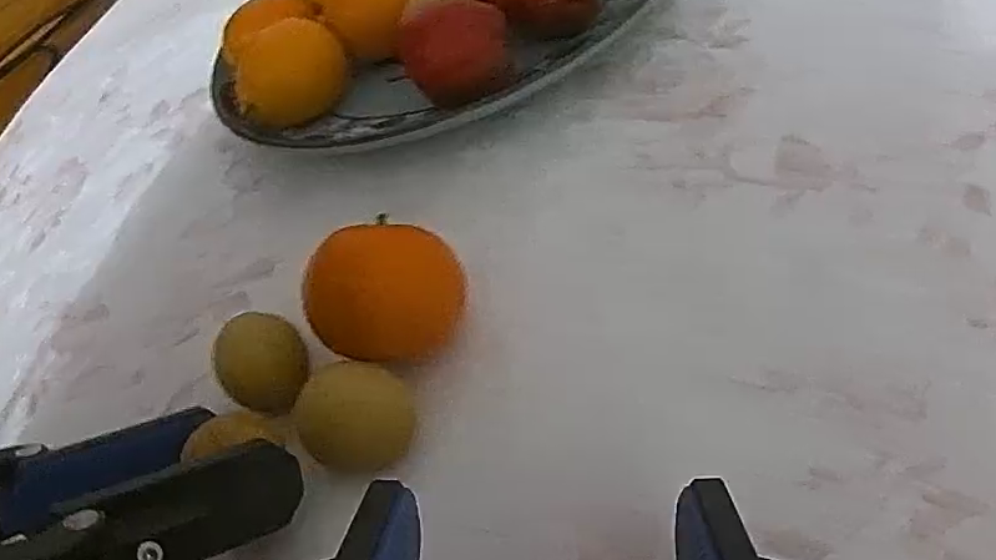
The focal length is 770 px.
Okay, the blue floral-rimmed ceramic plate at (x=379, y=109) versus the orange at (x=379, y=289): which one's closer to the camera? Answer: the orange
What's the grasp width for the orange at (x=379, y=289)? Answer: around 1.4 inches
